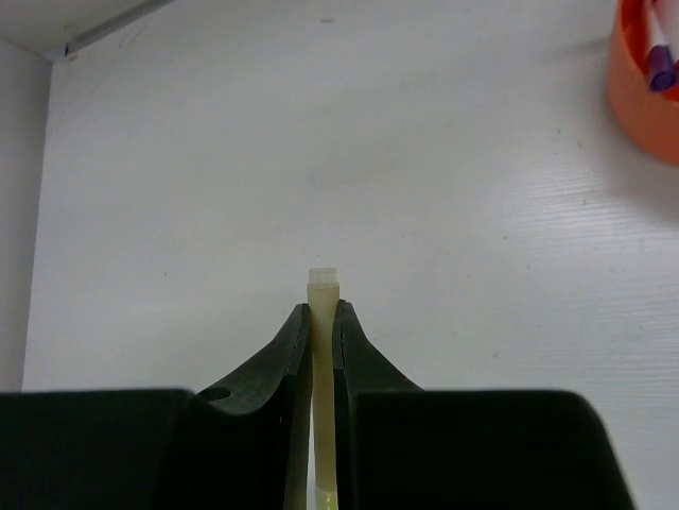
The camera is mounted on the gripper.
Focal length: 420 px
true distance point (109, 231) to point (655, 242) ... 58.8 cm
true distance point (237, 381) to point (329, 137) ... 36.2 cm
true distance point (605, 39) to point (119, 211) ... 55.5 cm
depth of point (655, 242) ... 28.2 cm
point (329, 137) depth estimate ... 41.3 cm
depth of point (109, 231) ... 55.3 cm
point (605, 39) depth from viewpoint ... 31.3 cm
